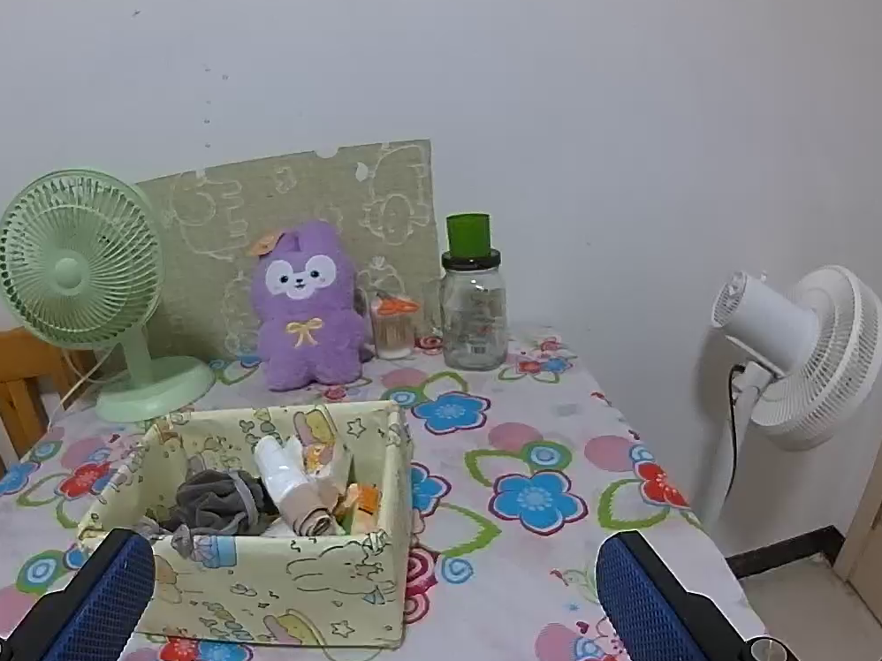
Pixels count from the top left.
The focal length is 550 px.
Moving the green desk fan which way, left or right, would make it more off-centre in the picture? Left
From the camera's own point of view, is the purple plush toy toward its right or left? Left
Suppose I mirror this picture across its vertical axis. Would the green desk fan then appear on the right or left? Right
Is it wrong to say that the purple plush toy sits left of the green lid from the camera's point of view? No
